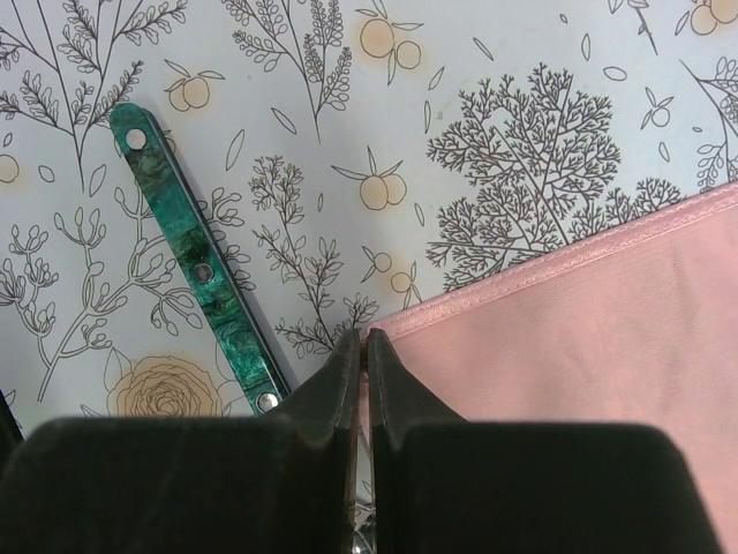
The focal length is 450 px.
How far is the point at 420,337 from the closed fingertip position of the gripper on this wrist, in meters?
0.019

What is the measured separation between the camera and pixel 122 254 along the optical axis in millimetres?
152

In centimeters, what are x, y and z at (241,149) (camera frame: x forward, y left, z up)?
(14.7, 4.1, 4.3)

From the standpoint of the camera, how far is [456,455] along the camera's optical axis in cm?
3.2

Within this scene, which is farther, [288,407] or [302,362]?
[302,362]

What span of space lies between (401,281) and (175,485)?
12.3 centimetres

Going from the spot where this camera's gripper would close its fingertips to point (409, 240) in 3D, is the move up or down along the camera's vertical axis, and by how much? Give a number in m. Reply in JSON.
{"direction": "up", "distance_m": 0.033}

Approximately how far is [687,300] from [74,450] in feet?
0.563

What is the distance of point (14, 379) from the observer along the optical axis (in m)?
0.159

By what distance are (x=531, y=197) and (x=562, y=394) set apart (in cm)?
6.7

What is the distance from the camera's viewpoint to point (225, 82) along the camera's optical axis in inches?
5.67

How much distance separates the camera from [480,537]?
2.9cm

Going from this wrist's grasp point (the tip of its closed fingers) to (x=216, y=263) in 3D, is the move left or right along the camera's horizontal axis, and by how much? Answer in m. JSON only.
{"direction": "left", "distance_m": 0.047}

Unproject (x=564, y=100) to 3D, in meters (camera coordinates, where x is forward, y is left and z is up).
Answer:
(0.142, -0.062, 0.057)

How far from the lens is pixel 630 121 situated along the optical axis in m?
0.142

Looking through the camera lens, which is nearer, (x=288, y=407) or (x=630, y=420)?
(x=288, y=407)

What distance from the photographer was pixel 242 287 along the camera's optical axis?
15.3cm

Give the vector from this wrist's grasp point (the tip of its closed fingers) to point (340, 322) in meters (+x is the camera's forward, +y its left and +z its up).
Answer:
(0.004, 0.008, 0.005)

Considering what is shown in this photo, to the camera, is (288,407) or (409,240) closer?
(288,407)

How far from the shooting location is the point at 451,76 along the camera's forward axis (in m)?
0.142

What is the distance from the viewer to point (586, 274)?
0.485ft

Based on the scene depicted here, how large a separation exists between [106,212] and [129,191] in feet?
0.036

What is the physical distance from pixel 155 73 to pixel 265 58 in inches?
1.43

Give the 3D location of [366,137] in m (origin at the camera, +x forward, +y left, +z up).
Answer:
(0.145, 0.001, 0.046)

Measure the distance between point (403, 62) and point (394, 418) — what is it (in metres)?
0.113
